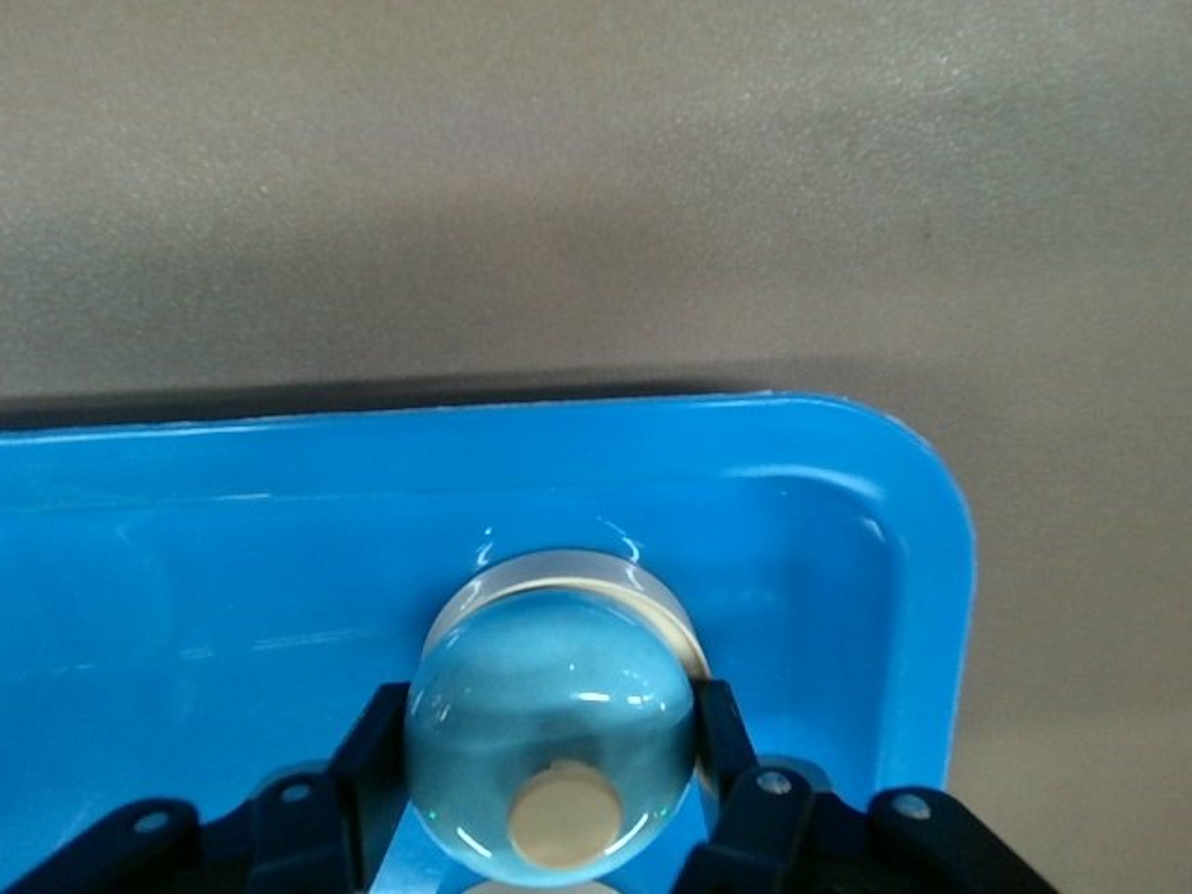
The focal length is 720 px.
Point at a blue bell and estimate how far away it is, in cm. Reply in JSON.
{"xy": [548, 745], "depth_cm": 12.3}
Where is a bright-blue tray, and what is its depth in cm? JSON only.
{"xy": [224, 539], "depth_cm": 15.4}
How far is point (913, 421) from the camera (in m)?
0.15
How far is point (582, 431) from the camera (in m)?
0.12
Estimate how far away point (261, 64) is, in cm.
12.6
